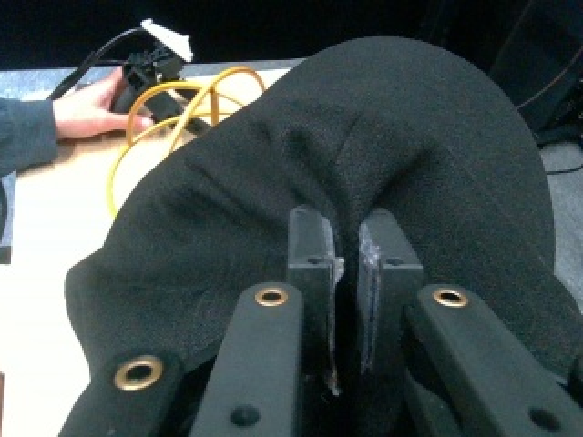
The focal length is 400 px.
- the surface at (337,166) depth value: 11.3 centimetres
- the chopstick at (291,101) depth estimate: not found
- hat position in the image: (341,172)
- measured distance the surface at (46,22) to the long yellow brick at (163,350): not in this picture
- distance from camera to the surface at (186,208): 13.7 centimetres
